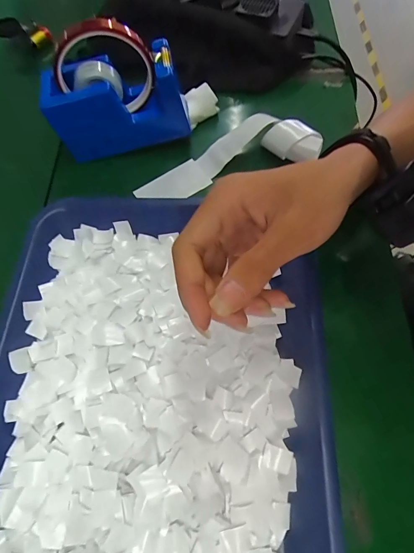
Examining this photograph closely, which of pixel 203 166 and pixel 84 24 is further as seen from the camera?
pixel 203 166

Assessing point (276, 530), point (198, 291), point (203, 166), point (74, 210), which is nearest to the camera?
point (198, 291)

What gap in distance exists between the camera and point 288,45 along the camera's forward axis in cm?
40.7

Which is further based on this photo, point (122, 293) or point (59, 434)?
point (122, 293)

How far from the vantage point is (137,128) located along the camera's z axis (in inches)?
13.80

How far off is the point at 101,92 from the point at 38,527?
340mm

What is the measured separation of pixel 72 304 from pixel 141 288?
0.06 meters

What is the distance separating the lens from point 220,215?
0.19 m

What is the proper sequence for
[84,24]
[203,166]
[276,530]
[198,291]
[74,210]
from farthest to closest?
[203,166]
[74,210]
[84,24]
[276,530]
[198,291]

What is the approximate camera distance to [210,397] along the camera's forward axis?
0.25m

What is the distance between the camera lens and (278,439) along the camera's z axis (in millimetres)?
239

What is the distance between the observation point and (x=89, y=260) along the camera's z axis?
30.7 cm

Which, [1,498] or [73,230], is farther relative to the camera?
[73,230]

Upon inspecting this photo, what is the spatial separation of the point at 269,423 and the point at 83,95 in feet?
1.04

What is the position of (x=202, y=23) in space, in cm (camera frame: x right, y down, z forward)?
(-0.6, -29.1, 38.4)

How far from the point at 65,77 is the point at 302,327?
0.982 feet

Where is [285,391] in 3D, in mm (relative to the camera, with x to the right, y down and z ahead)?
(58, 85, 249)

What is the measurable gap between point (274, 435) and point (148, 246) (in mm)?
190

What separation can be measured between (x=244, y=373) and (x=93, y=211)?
0.20 m

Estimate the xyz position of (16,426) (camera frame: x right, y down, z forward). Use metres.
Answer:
(-0.141, 0.111, 0.246)

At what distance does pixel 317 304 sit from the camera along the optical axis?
0.25 meters

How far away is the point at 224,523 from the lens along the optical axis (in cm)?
21.9

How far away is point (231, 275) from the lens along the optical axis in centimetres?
17.3
